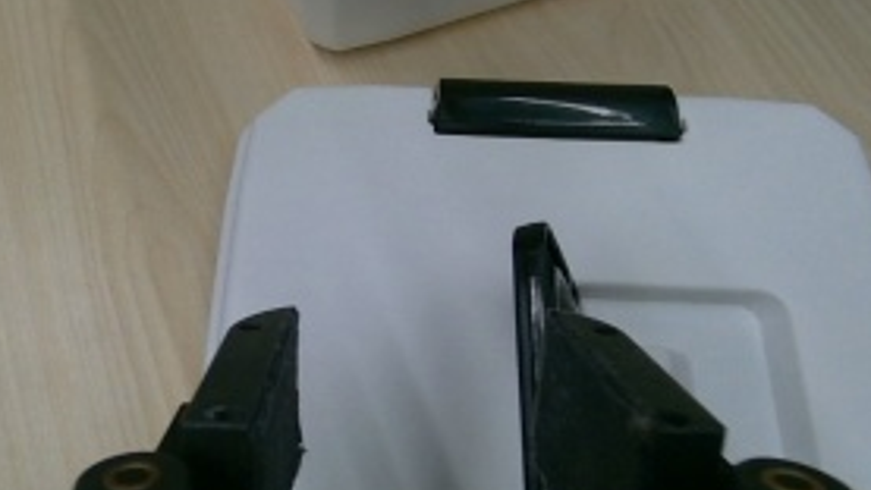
Query: Sliding the lid straight sideways in the image until it meets the black latch, which direction would it travel: left or right?
Result: Right.
Query: If the robot finishes with the lid and moves on to the thin black handle, is its sideways motion in the image to the right or left?
Result: Right.
